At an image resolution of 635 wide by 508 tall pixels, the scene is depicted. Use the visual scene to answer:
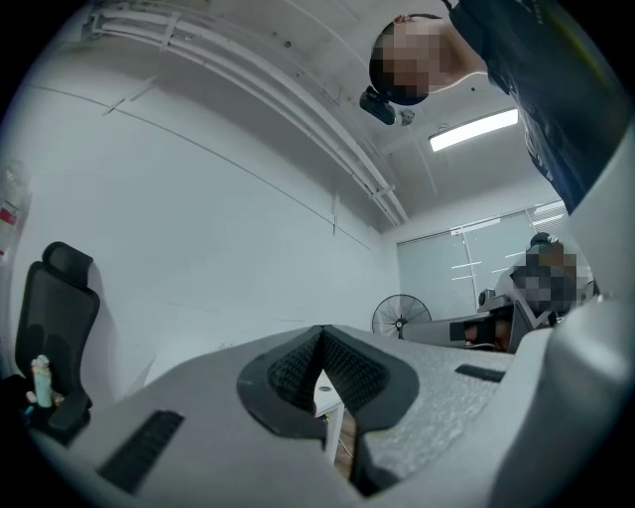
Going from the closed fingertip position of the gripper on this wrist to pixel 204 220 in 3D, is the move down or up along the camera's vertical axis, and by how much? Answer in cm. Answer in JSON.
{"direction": "up", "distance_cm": 26.3}

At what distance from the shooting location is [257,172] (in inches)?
46.71

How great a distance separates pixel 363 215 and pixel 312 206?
1246 millimetres

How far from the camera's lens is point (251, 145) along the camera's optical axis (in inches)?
46.42

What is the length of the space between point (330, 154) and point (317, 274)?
1314 millimetres

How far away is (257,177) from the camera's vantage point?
1179 mm

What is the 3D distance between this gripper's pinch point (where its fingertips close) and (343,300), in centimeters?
163.3

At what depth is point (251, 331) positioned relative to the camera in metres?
0.899

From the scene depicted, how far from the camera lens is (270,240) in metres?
1.163

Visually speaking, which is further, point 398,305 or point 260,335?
point 398,305

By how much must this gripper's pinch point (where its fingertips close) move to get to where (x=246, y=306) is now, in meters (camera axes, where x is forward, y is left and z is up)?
(0.813, 0.499, -0.308)

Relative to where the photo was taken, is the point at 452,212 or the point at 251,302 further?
the point at 452,212

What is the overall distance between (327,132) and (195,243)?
1.530 meters

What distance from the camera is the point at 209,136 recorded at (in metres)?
0.891

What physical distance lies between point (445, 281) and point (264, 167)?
2728 millimetres

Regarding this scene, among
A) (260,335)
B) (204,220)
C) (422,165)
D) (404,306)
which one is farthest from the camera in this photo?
(422,165)

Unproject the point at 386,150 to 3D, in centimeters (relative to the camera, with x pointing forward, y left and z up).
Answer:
(216.7, -116.2, 177.6)

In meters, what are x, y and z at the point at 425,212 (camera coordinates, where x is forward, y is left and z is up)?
(2.316, -1.900, 0.719)

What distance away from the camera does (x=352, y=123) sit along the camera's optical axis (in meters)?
1.689

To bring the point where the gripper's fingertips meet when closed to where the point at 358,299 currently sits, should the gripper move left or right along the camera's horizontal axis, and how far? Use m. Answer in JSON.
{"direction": "right", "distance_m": 0.505}

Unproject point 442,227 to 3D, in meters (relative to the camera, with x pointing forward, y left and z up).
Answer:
(2.029, -2.005, 0.410)

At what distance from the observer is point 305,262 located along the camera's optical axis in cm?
136.8

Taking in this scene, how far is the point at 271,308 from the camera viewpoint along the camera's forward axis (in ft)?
3.430

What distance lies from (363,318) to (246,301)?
1.534 m

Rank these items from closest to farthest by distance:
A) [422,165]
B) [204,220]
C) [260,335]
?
[204,220] → [260,335] → [422,165]

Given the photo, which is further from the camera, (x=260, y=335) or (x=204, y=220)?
(x=260, y=335)

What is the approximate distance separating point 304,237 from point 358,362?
138.9 centimetres
